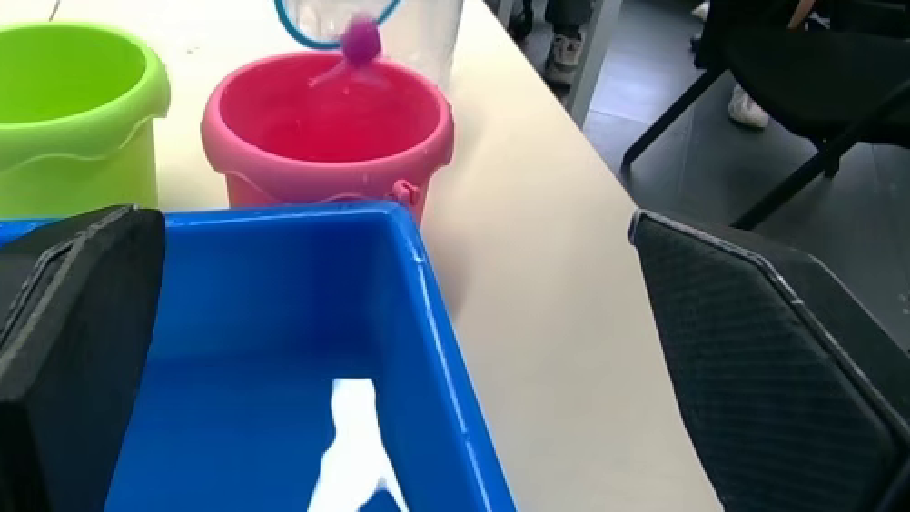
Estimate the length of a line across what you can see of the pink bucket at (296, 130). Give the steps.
Real size ≈ 10.3 cm
Edges: (202, 124), (452, 141)
Apparent size = √((452 − 202)² + (141 − 124)²) = 251 px
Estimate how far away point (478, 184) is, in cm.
42.8
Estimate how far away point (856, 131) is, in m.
1.07
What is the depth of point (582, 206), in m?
0.42
